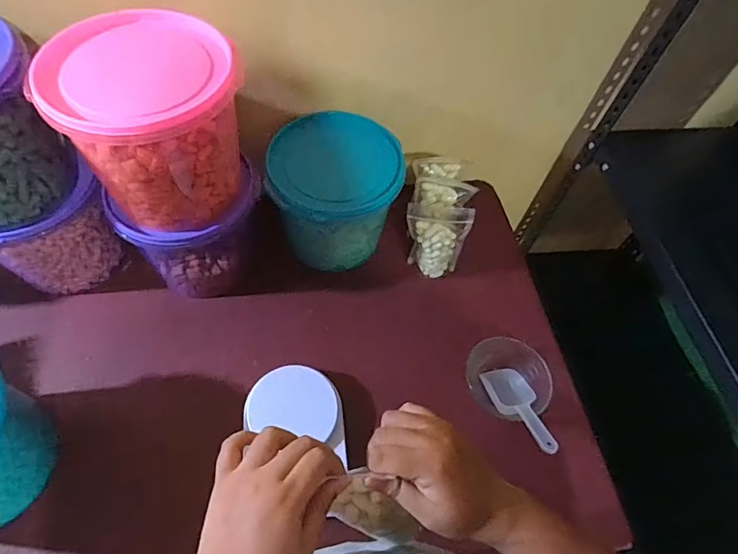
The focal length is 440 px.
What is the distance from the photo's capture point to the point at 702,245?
101.6 centimetres

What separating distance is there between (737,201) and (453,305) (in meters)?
0.60

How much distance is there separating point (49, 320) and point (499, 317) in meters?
0.71

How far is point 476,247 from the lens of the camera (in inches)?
37.68

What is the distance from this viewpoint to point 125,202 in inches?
21.16

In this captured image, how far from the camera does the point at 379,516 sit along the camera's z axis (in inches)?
14.82

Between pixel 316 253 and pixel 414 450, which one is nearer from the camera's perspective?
pixel 414 450

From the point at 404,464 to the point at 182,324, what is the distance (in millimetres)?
608

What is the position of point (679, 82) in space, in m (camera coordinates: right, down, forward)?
(0.603, -0.378, 0.902)

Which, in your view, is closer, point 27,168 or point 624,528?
point 27,168

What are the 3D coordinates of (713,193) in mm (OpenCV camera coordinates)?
(686, -166, 926)

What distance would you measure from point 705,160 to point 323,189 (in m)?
0.78

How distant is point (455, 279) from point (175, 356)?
527 mm

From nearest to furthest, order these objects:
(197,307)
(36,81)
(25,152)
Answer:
(36,81) → (25,152) → (197,307)

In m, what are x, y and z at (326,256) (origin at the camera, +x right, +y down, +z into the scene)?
(-0.073, -0.033, 0.737)

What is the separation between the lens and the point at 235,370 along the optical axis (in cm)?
84.6

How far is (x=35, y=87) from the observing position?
425 mm

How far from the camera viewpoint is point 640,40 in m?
0.71

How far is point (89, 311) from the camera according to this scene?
69.8 cm

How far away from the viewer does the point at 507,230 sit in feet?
2.91

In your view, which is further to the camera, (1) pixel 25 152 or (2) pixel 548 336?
(2) pixel 548 336

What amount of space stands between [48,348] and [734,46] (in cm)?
123.8

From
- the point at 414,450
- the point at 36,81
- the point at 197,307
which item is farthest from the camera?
the point at 197,307
